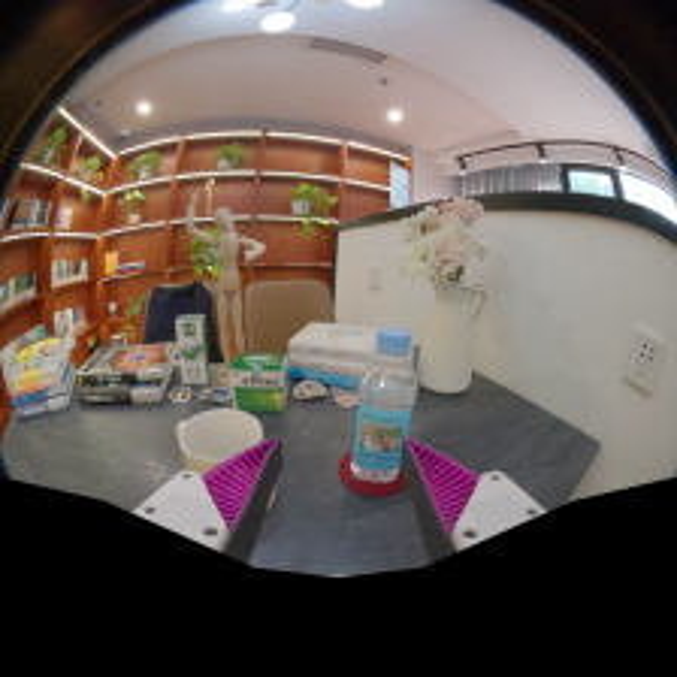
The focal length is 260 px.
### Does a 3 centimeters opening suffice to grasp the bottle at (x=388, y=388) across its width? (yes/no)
no

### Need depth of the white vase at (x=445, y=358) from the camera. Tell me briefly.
Estimated at 46.1 centimeters.

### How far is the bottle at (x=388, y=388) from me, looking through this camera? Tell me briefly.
Approximately 22.9 centimeters.

